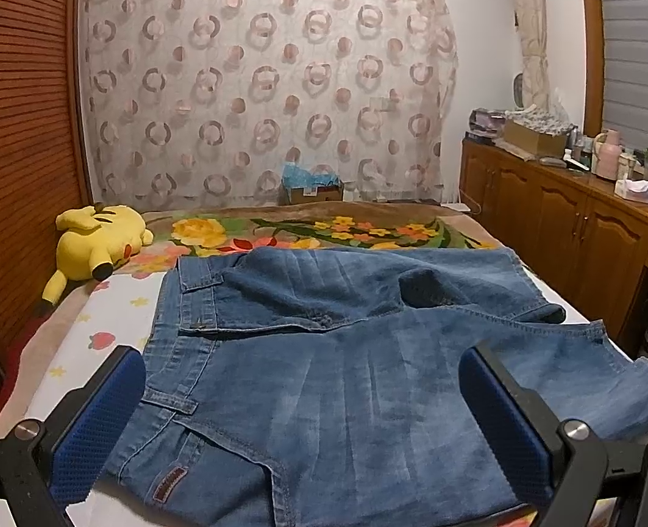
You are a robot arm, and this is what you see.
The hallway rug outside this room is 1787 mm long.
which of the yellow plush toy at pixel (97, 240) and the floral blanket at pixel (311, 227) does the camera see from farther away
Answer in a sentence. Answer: Between the yellow plush toy at pixel (97, 240) and the floral blanket at pixel (311, 227), the one lying at greater depth is the floral blanket.
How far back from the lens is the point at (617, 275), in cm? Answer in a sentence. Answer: Looking through the camera, the point at (617, 275) is about 115.8 cm away.
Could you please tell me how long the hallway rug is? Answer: 1787 mm
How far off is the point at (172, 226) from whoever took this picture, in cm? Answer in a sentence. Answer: In camera coordinates, the point at (172, 226) has a depth of 136.0 cm.
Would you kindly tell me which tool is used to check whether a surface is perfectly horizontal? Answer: A spirit level
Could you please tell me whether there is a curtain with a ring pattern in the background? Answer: Yes, there is.
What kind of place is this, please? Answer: It appears to be a bedroom, with things laid out on a bed.
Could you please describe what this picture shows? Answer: A pair of blue denim jeans lies spread out between two gripper fingers, with a yellow plush toy, a patterned curtain and a wooden cabinet behind.
